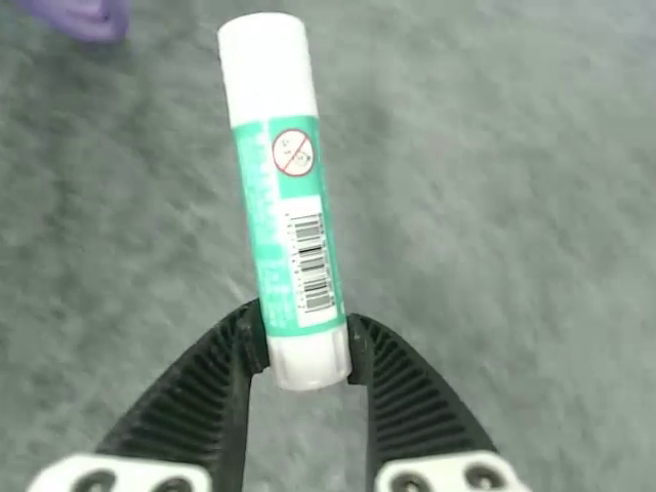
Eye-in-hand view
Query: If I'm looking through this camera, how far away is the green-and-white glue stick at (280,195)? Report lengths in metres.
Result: Around 0.114 metres.
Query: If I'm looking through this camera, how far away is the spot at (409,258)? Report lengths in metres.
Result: Around 0.182 metres.
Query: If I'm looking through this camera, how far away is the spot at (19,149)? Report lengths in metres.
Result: Around 0.161 metres.
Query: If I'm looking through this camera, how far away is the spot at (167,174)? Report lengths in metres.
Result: Around 0.169 metres.
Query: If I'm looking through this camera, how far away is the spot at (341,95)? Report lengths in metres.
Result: Around 0.180 metres.
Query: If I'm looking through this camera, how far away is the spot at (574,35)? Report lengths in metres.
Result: Around 0.197 metres.
